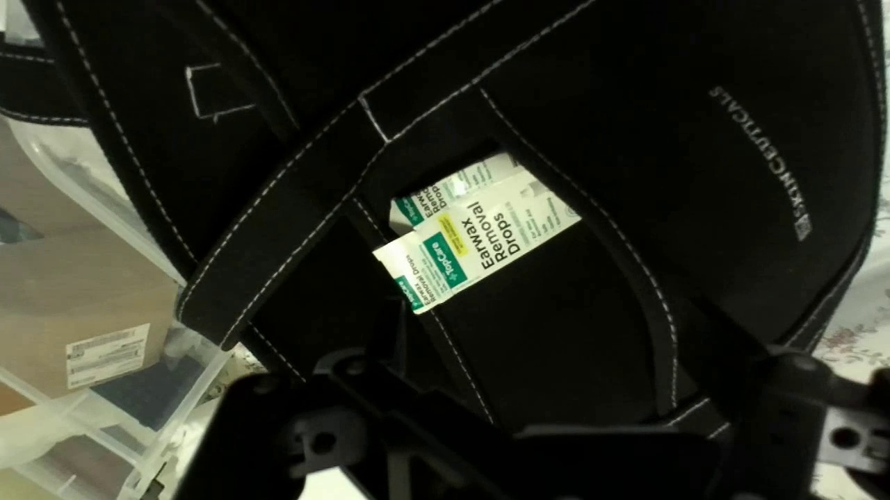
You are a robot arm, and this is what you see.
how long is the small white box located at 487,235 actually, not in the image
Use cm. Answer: Estimated 8.8 cm.
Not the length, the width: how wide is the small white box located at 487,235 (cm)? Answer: About 4.1 cm across.
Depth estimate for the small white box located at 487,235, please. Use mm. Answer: Its depth is about 250 mm.
